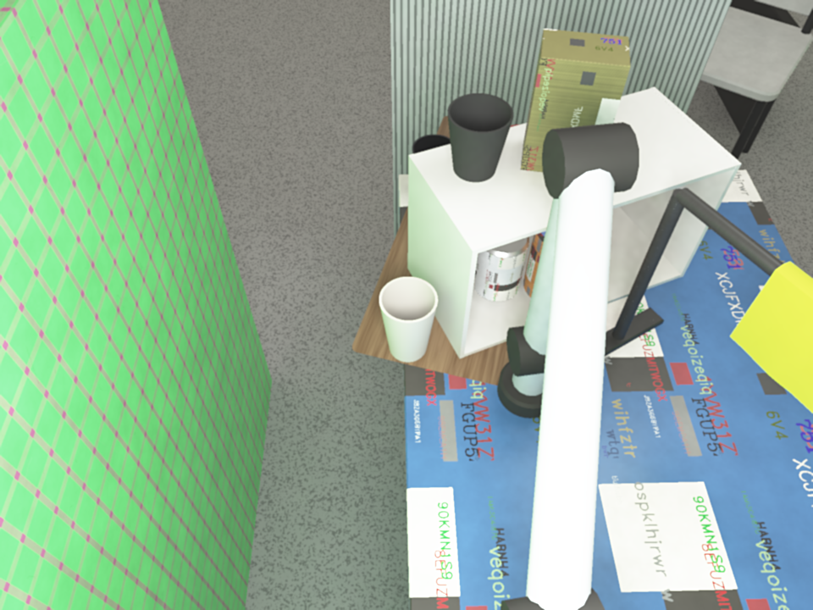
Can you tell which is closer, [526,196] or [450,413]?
[526,196]

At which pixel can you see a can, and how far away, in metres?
(500, 270), 0.956 metres

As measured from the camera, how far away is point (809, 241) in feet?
6.938

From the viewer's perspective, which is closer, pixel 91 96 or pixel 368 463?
pixel 91 96

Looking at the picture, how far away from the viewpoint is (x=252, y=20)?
2940 mm

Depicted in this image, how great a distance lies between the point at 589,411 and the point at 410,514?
0.370m

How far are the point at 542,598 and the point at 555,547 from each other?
0.125 ft

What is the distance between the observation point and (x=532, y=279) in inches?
38.90

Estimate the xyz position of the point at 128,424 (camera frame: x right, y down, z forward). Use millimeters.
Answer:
(-350, 151, 825)

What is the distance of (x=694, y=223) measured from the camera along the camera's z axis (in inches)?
38.83

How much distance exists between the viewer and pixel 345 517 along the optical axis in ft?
5.106

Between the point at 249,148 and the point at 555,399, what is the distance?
2087 mm

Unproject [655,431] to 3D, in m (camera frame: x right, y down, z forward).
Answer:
(0.337, 0.172, 0.890)

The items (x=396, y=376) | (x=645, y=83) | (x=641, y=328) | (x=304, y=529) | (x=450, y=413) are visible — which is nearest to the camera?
(x=450, y=413)

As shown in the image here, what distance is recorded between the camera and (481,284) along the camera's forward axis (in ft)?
3.279

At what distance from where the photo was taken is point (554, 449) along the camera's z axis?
1.707 feet

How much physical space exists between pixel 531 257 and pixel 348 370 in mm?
941

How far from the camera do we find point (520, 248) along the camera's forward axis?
0.938 meters
